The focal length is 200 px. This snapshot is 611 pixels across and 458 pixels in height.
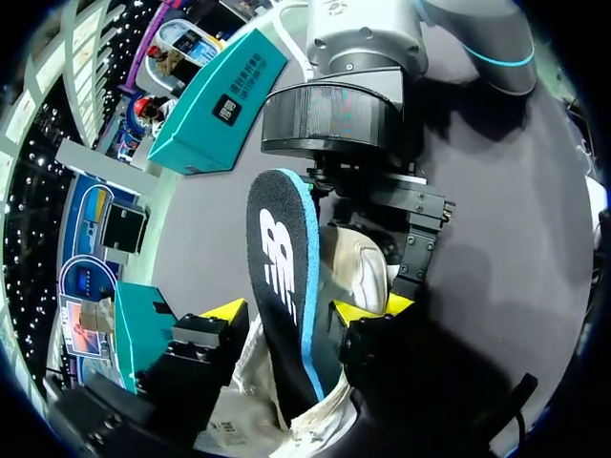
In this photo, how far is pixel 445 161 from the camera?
6.50 inches

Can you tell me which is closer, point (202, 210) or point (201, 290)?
point (201, 290)

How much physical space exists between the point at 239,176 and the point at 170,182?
12.135ft

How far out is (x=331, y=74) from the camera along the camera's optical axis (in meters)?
0.106

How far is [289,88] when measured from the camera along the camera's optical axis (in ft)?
0.224

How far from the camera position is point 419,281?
11.4 cm

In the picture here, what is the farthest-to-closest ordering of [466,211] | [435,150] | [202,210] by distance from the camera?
1. [202,210]
2. [435,150]
3. [466,211]

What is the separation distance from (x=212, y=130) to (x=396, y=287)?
378 mm

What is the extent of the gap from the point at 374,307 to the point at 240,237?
0.250 metres

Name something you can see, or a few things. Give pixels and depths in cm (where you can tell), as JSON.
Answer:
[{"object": "cream shoe", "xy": [359, 271], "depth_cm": 11.5}, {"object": "black insole", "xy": [283, 285]}]

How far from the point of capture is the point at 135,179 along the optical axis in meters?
3.534

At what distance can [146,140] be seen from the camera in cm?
378.9

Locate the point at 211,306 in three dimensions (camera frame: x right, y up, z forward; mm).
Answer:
(-153, -139, 317)

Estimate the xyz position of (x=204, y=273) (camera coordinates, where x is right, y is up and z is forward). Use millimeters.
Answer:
(-177, -86, 350)

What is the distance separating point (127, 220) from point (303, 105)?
4692mm

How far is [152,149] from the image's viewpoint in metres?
0.445

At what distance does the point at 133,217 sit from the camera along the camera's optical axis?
320.6cm

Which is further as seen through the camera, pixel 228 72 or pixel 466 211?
pixel 228 72
